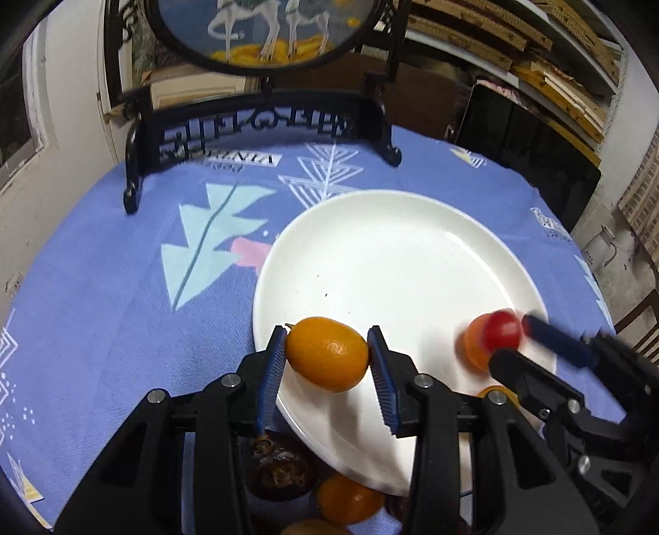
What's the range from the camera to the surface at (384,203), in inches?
9.0 in
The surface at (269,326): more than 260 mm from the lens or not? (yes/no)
no
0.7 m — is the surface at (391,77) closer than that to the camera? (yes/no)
yes
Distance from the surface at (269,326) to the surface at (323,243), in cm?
8.7 cm
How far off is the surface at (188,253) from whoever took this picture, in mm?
198 mm
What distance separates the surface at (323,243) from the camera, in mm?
201 mm
